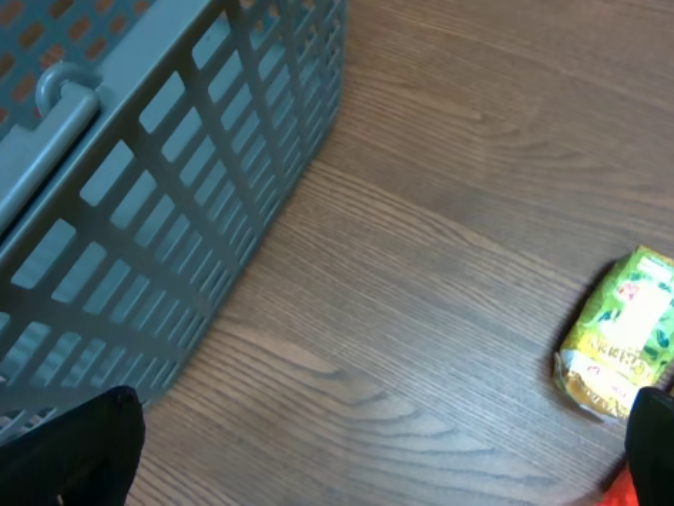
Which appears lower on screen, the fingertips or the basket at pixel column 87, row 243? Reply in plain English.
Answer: The fingertips are lower in the picture.
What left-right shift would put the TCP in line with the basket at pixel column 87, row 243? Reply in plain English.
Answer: About 11.7 centimetres left.
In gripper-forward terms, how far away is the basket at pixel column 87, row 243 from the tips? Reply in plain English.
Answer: 9.8 centimetres ahead.
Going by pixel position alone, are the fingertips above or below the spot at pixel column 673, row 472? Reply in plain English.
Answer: The fingertips appear above the spot at pixel column 673, row 472 in the picture.
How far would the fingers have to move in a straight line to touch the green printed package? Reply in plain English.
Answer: Roughly 31.5 centimetres.
